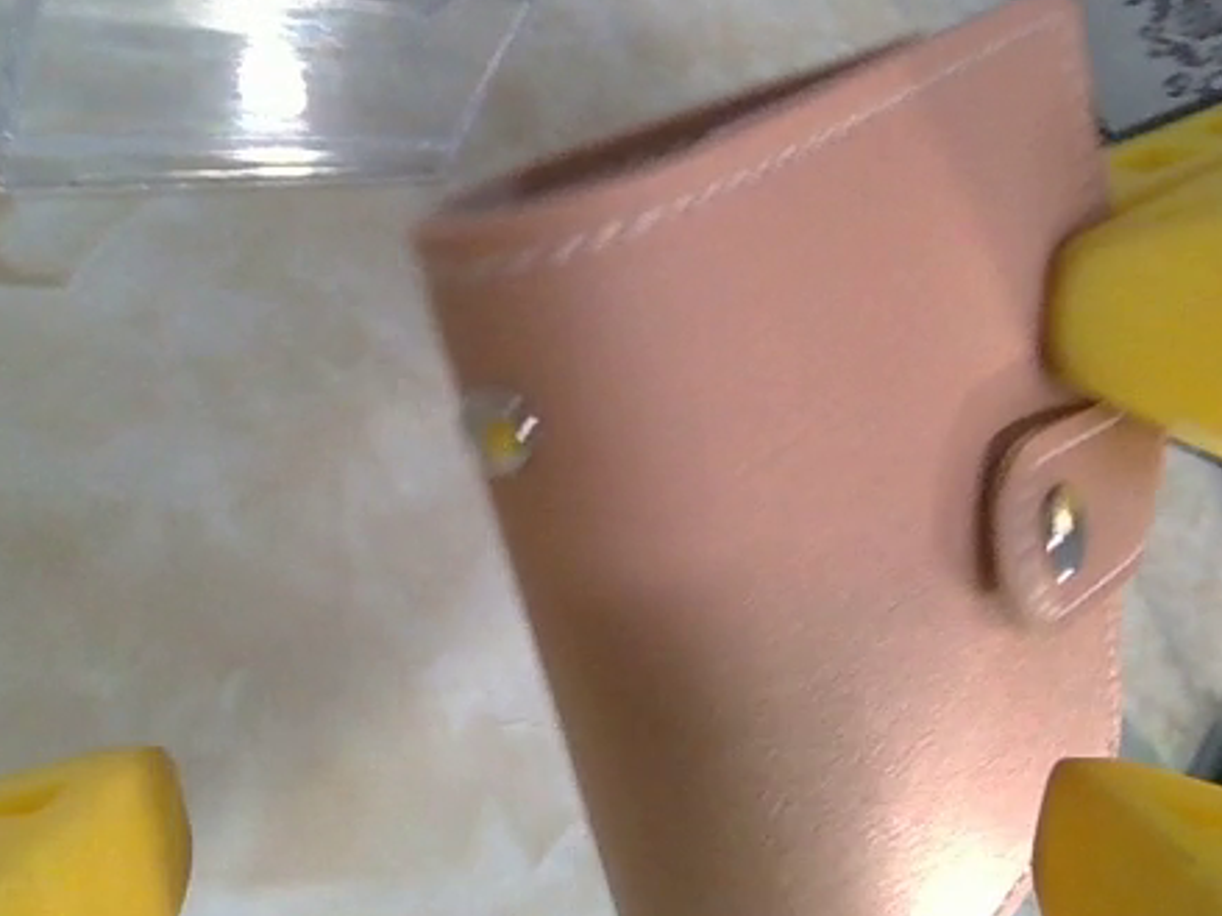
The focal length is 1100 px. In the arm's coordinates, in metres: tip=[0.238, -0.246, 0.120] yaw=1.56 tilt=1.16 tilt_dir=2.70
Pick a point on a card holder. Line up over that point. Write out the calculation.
Card holder: pixel (819, 544)
Going straight down, the gripper lands at: (611, 809)
Offset right in the picture: about 0.007 m
Offset up in the picture: about 0.021 m
Picture right, in the arm's axes = (cos(yaw), sin(yaw)) = (cos(1.56), sin(1.56)) = (0.011, 1.000)
Picture up, in the arm's axes = (-sin(yaw), cos(yaw)) = (-1.000, 0.011)
Move = offset right * picture right + offset up * picture up = 0.007 * (0.011, 1.000) + 0.021 * (-1.000, 0.011) = (-0.021, 0.007) m
New position = tip + move = (0.238, -0.246) + (-0.021, 0.007) = (0.217, -0.239) m
Length of the move = sqrt((-0.021)^2 + 0.007^2) = 0.022 m
Lined up to begin with (within 0.02 m)? 0.022 >= 0.02, so no
